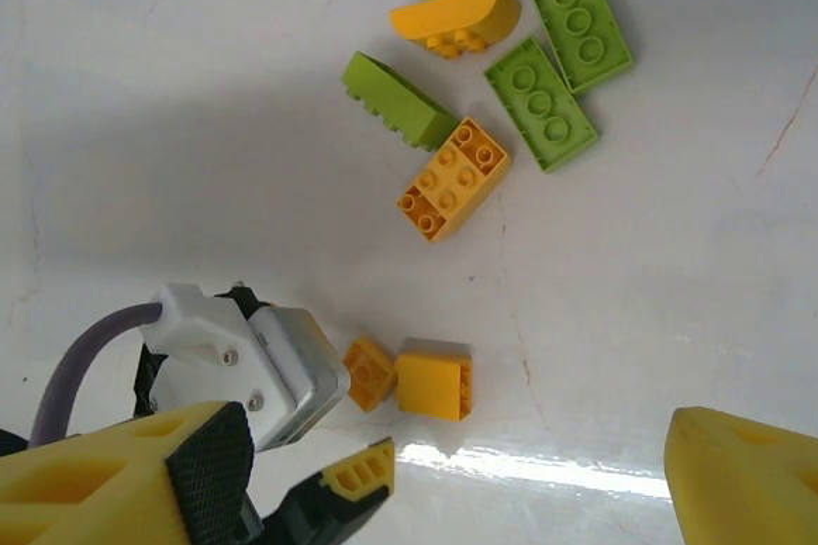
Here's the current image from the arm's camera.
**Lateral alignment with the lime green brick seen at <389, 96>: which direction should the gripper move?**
Left

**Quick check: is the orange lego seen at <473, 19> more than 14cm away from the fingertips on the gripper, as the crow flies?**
Yes

